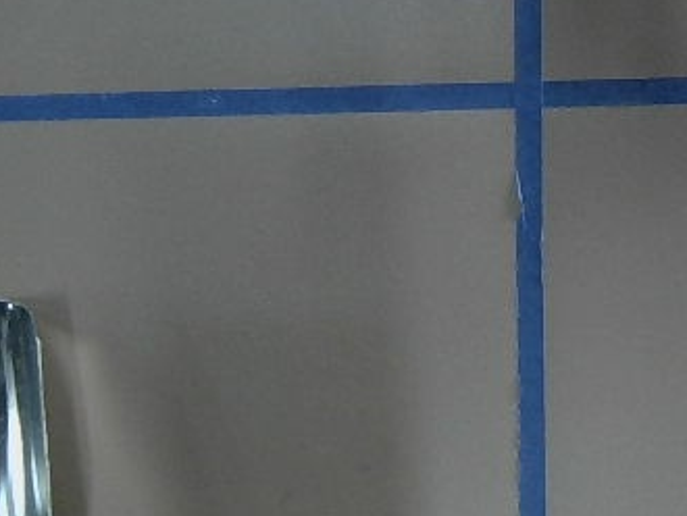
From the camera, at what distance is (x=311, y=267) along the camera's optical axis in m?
0.37

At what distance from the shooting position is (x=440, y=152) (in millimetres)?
360

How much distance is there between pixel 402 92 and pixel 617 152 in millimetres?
83

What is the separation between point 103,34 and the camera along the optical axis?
38.4cm

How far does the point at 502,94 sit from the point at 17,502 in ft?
0.76

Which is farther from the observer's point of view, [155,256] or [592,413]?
[155,256]

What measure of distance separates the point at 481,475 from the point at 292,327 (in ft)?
0.29

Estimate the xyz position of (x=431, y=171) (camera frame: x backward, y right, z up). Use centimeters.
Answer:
(-36.0, 3.3, 3.2)

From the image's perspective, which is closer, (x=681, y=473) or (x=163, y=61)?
(x=681, y=473)

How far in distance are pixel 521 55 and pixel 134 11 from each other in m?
0.15

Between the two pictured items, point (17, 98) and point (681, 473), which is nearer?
point (681, 473)

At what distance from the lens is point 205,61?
1.235ft

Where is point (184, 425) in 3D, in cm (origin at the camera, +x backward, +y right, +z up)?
(-37.3, -6.0, -6.4)

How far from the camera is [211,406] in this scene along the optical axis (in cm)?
37.1

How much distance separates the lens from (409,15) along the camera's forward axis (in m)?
0.36

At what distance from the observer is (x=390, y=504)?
1.173 feet

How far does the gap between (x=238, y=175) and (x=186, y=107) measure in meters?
0.03

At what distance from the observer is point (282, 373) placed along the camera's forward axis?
14.44 inches

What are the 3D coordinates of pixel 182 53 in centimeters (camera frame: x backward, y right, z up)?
(-37.8, -6.1, 7.8)

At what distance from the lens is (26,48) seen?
0.39 meters

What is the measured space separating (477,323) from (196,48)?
14.9 centimetres
